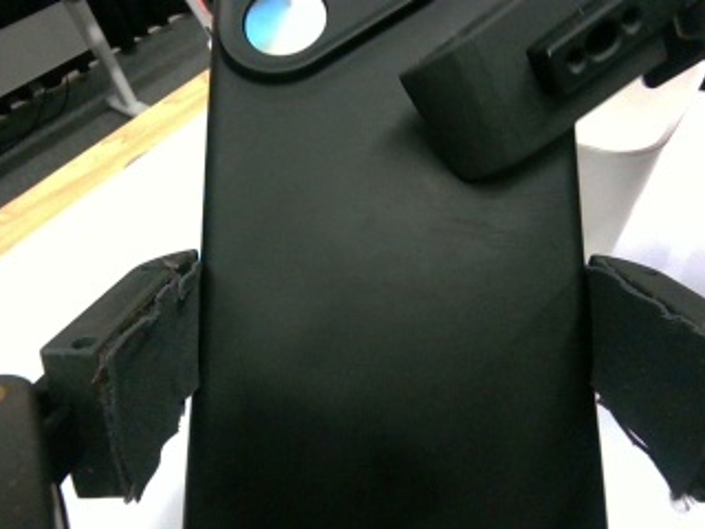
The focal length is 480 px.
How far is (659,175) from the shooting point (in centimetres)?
31.5

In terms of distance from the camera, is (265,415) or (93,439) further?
(265,415)

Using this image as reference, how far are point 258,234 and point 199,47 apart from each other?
89.56 inches

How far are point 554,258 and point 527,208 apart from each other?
0.010m

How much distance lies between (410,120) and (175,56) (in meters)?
2.260

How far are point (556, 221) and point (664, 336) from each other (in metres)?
0.027

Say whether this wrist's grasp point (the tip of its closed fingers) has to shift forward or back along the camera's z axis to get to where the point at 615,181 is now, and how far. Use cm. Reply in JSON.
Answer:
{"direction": "forward", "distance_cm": 9.4}

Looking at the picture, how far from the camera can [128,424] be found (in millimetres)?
66

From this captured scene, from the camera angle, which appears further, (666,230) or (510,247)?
(666,230)

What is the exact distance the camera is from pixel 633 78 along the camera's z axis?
0.280ft

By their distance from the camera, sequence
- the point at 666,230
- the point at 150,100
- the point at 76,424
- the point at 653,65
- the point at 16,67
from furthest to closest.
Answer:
the point at 150,100
the point at 16,67
the point at 666,230
the point at 653,65
the point at 76,424

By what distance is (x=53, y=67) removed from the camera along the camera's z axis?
1505 mm

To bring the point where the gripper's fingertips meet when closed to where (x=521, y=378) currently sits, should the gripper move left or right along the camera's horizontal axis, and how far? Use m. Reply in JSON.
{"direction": "right", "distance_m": 0.022}

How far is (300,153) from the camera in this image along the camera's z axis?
3.59 inches

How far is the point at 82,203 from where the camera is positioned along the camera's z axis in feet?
1.241

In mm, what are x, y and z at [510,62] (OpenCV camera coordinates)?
(26, -34, 80)

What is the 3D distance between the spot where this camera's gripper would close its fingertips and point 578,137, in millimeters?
138

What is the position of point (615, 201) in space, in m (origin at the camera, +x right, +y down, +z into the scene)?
(0.118, -0.028, 0.216)

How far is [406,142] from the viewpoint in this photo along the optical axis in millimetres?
92

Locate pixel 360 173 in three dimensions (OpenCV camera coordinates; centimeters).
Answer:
(0.1, -1.7, 9.1)

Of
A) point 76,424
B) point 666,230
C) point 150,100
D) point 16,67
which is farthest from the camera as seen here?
point 150,100

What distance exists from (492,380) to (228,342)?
49mm

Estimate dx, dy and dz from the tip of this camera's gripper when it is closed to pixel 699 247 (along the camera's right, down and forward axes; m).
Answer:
(0.190, -0.017, 0.160)

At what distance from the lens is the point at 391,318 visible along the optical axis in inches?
3.42

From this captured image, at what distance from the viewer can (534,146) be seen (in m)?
0.088

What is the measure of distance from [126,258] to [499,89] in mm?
308

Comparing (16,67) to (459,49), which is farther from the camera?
(16,67)
